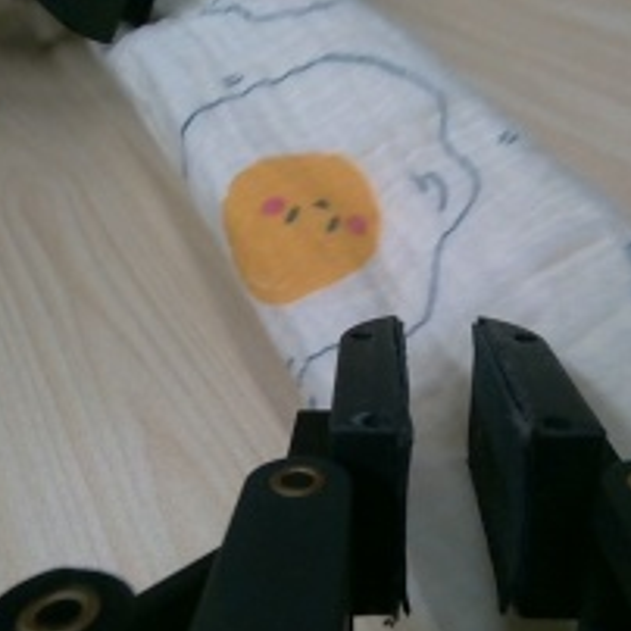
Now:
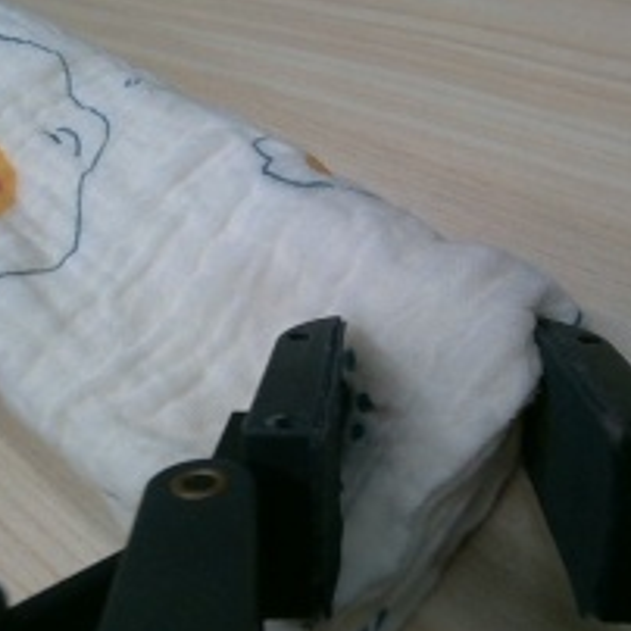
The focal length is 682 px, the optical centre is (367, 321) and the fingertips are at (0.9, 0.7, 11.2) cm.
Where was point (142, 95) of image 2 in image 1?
[516, 157]
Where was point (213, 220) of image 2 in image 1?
[571, 329]
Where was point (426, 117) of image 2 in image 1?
out of view
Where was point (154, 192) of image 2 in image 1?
[513, 275]
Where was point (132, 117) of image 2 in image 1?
[503, 180]
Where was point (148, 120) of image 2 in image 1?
[519, 188]
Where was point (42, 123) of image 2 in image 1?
[411, 165]
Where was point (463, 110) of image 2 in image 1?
out of view
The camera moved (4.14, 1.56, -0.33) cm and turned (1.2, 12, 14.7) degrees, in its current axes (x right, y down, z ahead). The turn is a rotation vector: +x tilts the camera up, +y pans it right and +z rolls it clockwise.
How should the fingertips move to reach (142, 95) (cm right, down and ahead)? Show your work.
In image 1: (516, 157)
Lens distortion: small
Corrected for the turn = (516, 157) rotated by (-1.2, -12, -14.7) degrees = (329, 161)
Shift in x = 329 - 142 = 187 px
Pixels from centre = 329 - 367 = -38 px
Depth = (focal length · move right - pixels from centre · move ahead) / shift = (682 · 4.14 - (-38) · (-0.33)) / 187 = (2823.48 - 12.54) / 187 = 2810.94 / 187 = 15.0 cm
Right of the camera = (x - centre x) · depth / focal length = (142 - 367) · 15.0 / 682 = -4.9 cm
Down from the camera = (y - centre y) · depth / focal length = (95 - 321) · 15.0 / 682 = -5.0 cm
From the fingertips = (right, down, depth) - fingertips = (-4.9, -5.0, 15.0) - (0.9, 0.7, 11.2) = (-5.8, -5.7, 3.8) cm
Between the fingers? no
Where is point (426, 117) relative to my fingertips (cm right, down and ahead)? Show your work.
In image 1: out of view, so can't triangulate
Depth ≈ 15.3 cm
Right of the camera = (x - centre x) · depth / focal length = (426 - 367) · 15.3 / 682 = 1.3 cm
Down from the camera = (y - centre y) · depth / focal length = (117 - 321) · 15.3 / 682 = -4.6 cm
From the fingertips = (right, down, depth) - fingertips = (1.3, -4.6, 15.3) - (0.9, 0.7, 11.2) = (0.4, -5.3, 4.1) cm
Between the fingers? no
